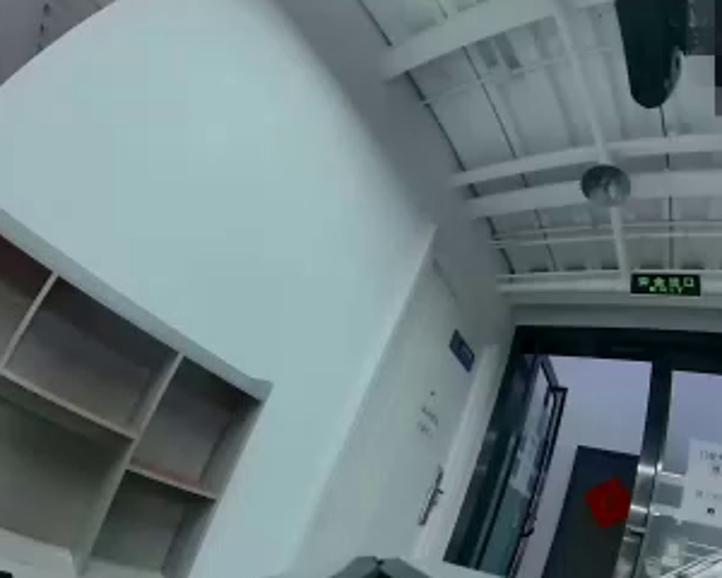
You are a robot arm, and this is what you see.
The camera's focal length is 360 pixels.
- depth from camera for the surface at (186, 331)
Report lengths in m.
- approximately 0.92m
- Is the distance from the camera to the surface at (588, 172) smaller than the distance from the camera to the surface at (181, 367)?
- no
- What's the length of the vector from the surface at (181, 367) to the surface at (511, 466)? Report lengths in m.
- approximately 2.22m
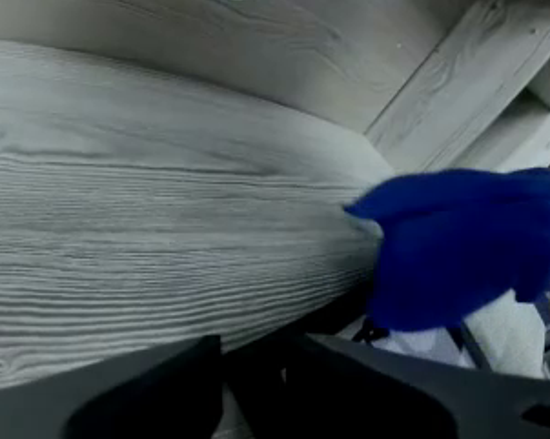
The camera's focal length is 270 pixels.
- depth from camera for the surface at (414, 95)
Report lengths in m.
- approximately 0.37m
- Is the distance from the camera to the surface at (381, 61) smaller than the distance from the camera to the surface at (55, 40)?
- no
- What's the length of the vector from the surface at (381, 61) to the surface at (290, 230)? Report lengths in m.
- approximately 0.30m
